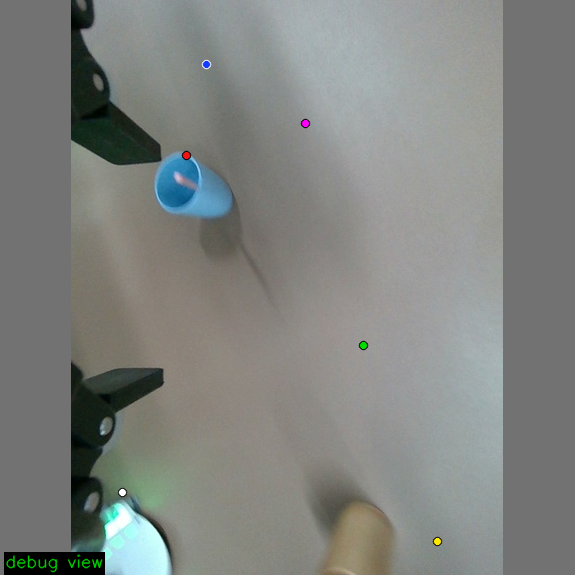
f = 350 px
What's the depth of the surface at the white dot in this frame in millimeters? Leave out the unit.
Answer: 653
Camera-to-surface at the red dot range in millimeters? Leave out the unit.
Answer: 463
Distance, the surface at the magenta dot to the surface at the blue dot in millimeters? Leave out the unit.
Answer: 212
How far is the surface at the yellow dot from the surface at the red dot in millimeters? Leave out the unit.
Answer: 601
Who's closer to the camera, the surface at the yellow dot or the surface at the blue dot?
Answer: surface at the yellow dot
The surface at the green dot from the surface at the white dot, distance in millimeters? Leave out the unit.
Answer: 545
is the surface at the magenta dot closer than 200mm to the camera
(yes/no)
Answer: No.
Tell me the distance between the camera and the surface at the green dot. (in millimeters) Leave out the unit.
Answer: 481
